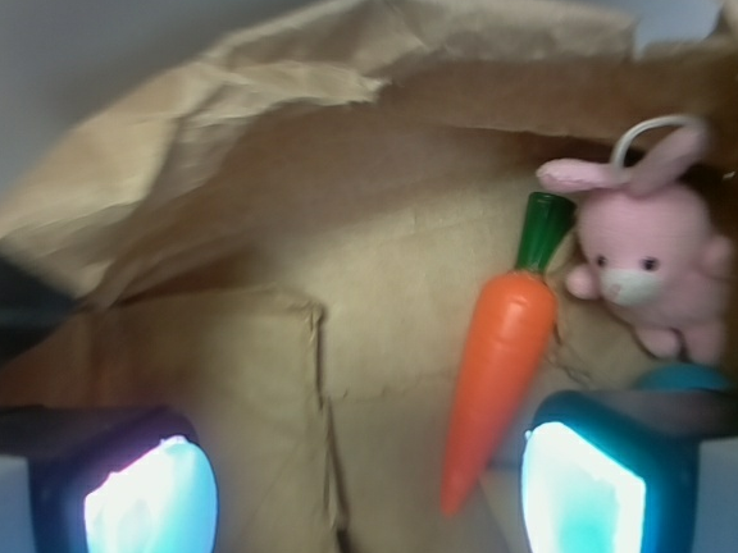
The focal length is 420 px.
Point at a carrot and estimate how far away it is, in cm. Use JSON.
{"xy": [501, 343], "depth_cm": 15.3}
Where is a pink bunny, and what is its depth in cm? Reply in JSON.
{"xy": [645, 260], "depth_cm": 12.1}
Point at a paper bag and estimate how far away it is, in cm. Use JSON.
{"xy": [288, 190], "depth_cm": 16.0}
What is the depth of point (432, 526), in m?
0.165
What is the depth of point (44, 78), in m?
0.205
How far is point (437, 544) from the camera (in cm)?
16.4
